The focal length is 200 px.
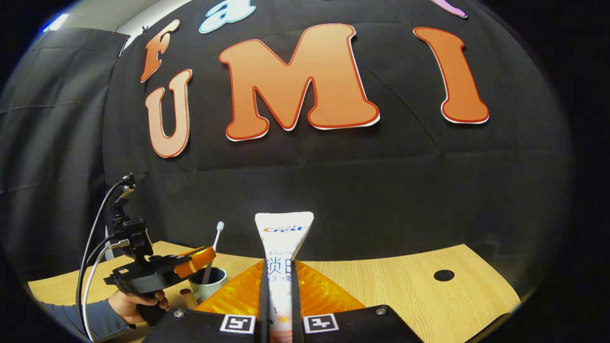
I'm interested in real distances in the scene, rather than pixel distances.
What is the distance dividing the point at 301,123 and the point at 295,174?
131mm

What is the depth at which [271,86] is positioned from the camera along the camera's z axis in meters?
0.413

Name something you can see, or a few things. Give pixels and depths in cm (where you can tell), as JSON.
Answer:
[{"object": "white toothpaste tube", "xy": [284, 237], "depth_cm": 15.1}, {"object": "grey-green cup", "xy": [206, 287], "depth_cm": 24.0}, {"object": "toothbrush", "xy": [219, 229]}]

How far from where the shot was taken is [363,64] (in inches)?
14.15

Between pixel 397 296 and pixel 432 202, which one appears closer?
pixel 397 296

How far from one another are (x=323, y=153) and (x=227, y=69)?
35.2cm

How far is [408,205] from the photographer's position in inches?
15.94

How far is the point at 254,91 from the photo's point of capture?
424 mm

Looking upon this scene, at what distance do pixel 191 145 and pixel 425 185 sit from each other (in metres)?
0.614

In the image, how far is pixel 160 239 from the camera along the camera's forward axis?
593mm

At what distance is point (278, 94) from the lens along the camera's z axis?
0.414m

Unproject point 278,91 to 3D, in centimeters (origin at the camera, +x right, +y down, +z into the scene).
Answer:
(-5.3, -20.6, 41.1)

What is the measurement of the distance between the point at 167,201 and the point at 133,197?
0.712 ft

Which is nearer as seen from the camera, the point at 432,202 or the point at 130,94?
the point at 432,202

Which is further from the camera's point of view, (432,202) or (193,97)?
(193,97)

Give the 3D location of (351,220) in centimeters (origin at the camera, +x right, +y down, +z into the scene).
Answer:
(10.9, 12.8, 44.1)

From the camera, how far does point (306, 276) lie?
112 mm

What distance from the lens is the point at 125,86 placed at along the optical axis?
0.531 meters
